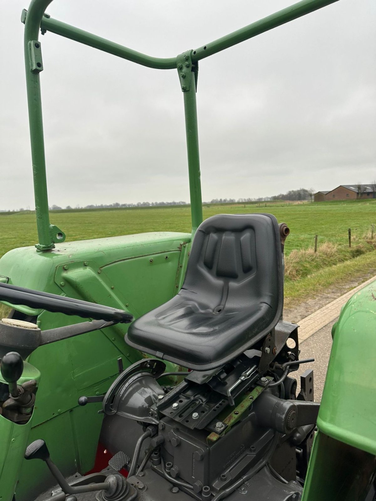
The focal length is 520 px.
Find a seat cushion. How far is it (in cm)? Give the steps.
Location: (219, 295)
Opposite edges: (168, 359), (276, 221)
Size in pixels = sqrt((276 - 168)**2 + (359 - 221)**2) = 175 px
Real size ~ 66.9 cm
Depth = focal length * real size / size in pixels = 520 * 66.9 / 175 = 198.8 cm
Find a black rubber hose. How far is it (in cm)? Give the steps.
Location: (138, 452)
Opposite edges: (129, 476), (146, 430)
Size in pixels = sqrt((146 - 129)**2 + (476 - 430)**2) = 49 px
Real size ~ 16.8 cm
Depth = focal length * real size / size in pixels = 520 * 16.8 / 49 = 178.3 cm
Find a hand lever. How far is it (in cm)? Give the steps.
Location: (65, 487)
Opposite edges: (27, 446), (105, 489)
Size in pixels = sqrt((105 - 27)**2 + (489 - 446)**2) = 89 px
Real size ~ 24.7 cm
Depth = focal length * real size / size in pixels = 520 * 24.7 / 89 = 144.3 cm
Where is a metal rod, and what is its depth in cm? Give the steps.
Location: (193, 154)
Opposite edges: (192, 71), (193, 235)
Size in pixels = sqrt((193 - 192)**2 + (235 - 71)**2) = 164 px
Real size ~ 71.1 cm
Depth = focal length * real size / size in pixels = 520 * 71.1 / 164 = 225.4 cm
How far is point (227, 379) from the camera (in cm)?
179.7
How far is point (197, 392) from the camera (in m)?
1.823
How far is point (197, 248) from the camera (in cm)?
218.1
